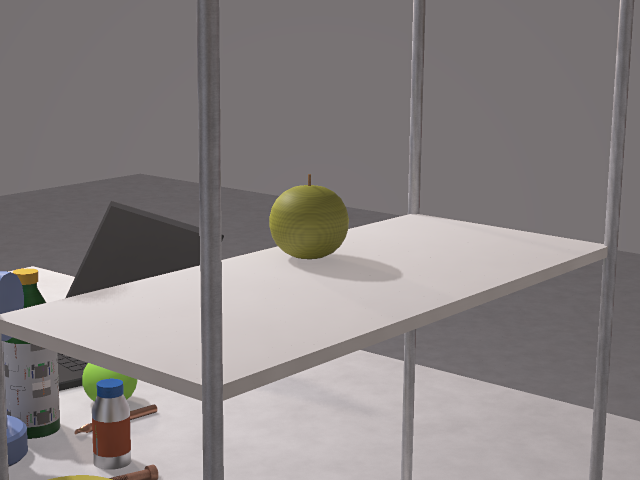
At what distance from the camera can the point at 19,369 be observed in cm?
138.0

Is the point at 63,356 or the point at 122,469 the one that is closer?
the point at 122,469

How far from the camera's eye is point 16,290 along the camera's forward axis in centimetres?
131.4

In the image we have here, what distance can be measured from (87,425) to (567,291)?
362.3 cm

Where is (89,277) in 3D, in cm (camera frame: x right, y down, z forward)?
(-37.8, 6.2, 188.4)

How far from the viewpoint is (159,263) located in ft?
5.78

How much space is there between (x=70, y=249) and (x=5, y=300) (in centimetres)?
425.4

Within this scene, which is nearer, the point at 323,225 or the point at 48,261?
the point at 323,225

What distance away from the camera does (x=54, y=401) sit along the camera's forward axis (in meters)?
1.41

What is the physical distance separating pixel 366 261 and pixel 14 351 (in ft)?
1.90

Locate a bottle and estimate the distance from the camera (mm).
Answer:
(111, 426), 1302 mm

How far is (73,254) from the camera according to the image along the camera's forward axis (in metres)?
5.36

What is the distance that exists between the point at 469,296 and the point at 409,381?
0.36 metres

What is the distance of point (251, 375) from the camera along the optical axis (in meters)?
0.69

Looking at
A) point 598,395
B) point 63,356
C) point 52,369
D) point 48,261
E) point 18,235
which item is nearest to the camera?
point 598,395

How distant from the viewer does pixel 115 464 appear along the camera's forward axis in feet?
4.31

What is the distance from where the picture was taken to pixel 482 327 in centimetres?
427.8

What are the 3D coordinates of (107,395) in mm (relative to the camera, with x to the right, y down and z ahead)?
(-241, 176, 1301)
